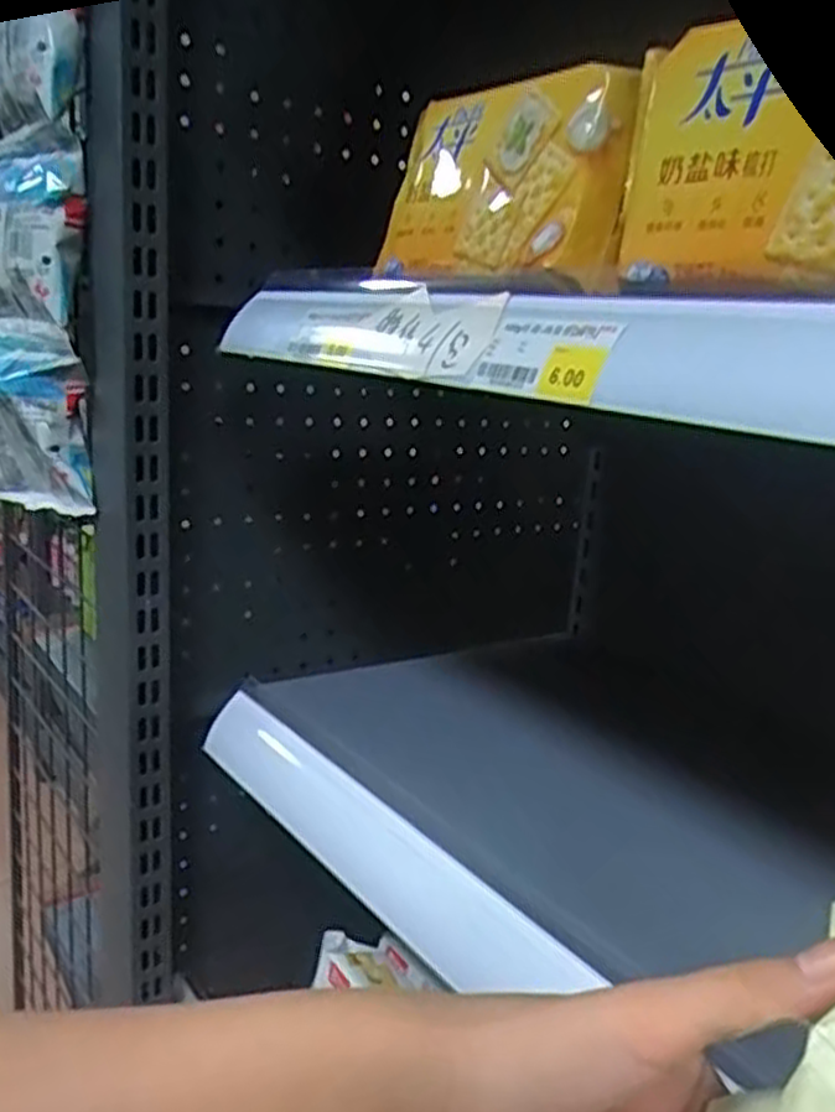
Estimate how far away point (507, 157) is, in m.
0.373
